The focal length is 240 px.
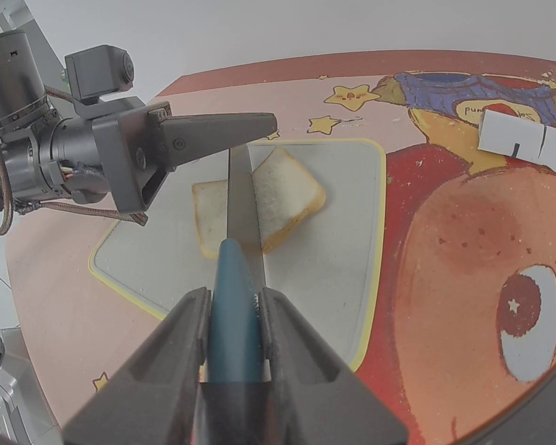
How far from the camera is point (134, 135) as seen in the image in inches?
3.91

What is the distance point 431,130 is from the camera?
204 millimetres

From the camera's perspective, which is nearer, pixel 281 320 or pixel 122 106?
pixel 281 320

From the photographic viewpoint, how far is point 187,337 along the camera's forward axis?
66 mm

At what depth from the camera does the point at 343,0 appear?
10.87 inches

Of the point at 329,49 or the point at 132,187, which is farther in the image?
the point at 329,49

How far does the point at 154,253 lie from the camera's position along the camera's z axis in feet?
0.653

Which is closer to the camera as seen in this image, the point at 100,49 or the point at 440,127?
the point at 100,49

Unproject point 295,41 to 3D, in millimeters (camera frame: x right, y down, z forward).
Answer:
(44, -324, 366)

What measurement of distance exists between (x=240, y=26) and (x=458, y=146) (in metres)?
0.434

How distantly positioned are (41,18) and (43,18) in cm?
2.4

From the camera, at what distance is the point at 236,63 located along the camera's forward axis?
0.449m

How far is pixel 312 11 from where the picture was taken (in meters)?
0.309

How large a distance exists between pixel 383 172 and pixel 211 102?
1.004 feet

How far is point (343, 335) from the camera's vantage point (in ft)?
0.439

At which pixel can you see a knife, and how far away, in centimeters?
(233, 277), 8.7 centimeters

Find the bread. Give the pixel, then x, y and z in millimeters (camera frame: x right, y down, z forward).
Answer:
[283, 194], at (5, -20, 181)

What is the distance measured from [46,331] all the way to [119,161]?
0.221m

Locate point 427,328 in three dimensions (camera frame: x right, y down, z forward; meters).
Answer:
(0.083, 0.061, 0.126)
